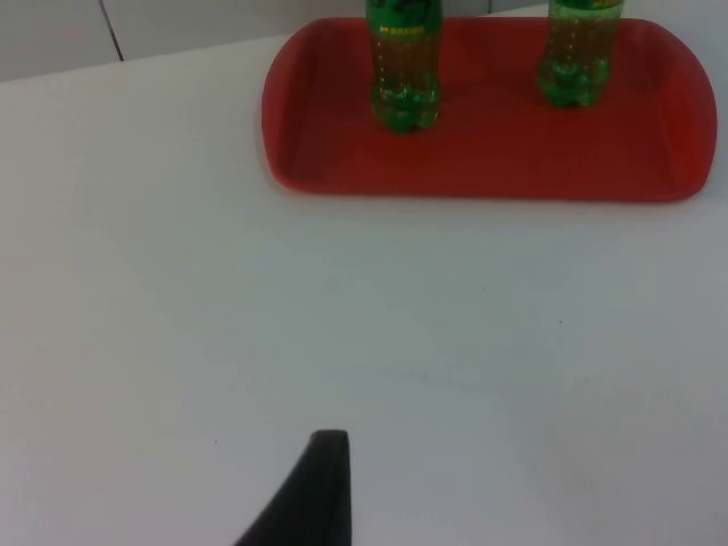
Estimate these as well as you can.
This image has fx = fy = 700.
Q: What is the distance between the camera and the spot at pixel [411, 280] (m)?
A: Approximately 0.517 meters
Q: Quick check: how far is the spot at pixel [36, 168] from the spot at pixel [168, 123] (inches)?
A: Approximately 4.7 inches
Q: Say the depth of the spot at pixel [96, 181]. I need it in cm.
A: Approximately 60.1 centimeters
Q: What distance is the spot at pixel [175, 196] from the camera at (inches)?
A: Approximately 23.1 inches
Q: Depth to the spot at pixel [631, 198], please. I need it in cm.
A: Approximately 55.4 centimeters
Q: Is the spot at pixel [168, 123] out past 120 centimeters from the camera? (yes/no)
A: No
